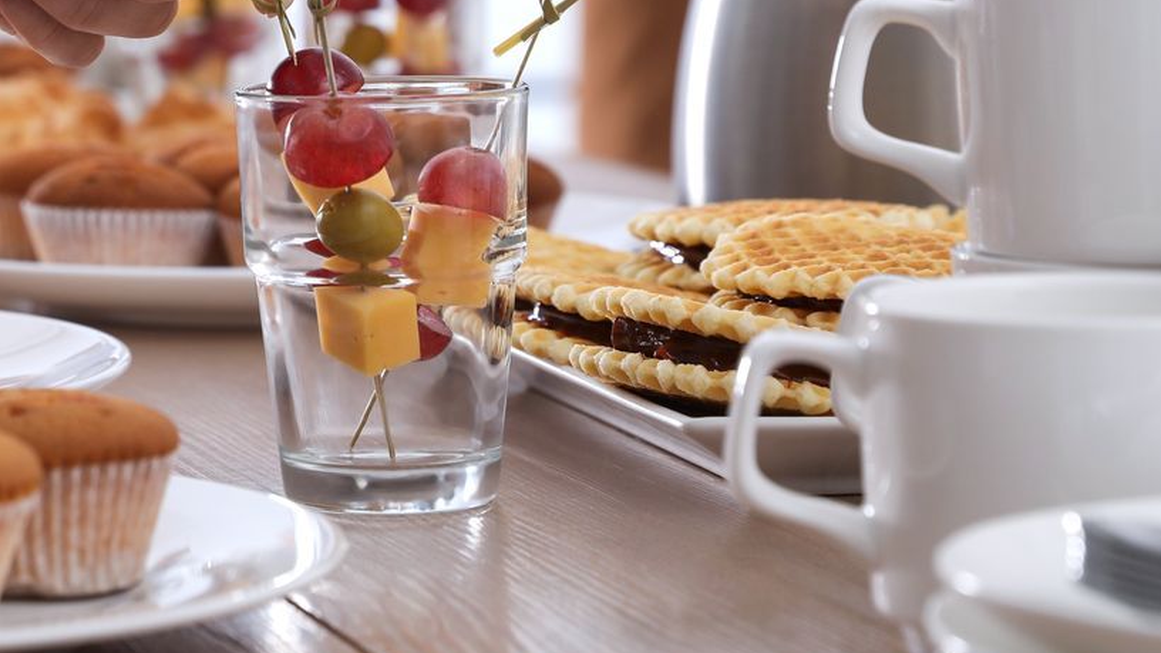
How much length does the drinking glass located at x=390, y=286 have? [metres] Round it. 0.10m
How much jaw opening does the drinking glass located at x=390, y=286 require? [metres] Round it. 0.06m
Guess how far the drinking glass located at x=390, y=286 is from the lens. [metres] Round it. 0.97m
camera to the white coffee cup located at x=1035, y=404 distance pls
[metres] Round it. 0.80m
